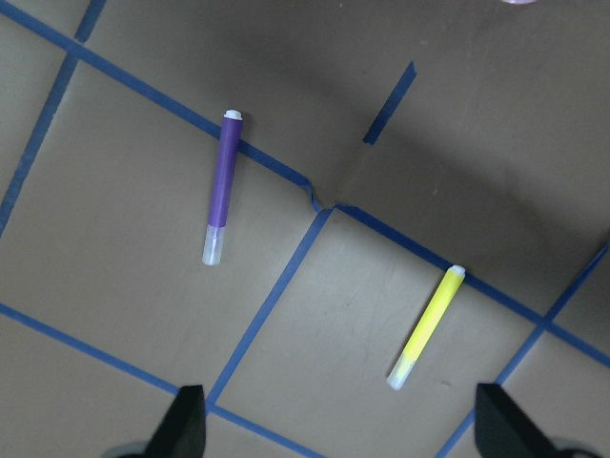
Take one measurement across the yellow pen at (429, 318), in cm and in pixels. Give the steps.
Physical size ≈ 13.7 cm
Edges: (391, 386), (460, 266)
Apparent size = sqrt((460 - 391)^2 + (386 - 266)^2) = 138 px
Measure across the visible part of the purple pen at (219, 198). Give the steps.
Physical size ≈ 13.5 cm
Edges: (209, 265), (234, 110)
Apparent size = sqrt((234 - 209)^2 + (265 - 110)^2) = 157 px
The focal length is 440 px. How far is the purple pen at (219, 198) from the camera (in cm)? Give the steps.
Distance = focal length * physical size / apparent size = 440 * 13.5 / 157 = 37.8 cm
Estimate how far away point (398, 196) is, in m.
0.377
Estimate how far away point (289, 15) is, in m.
0.334
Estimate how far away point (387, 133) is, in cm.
36.2
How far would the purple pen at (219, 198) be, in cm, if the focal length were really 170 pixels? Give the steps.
Distance = focal length * physical size / apparent size = 170 * 13.5 / 157 = 14.6 cm
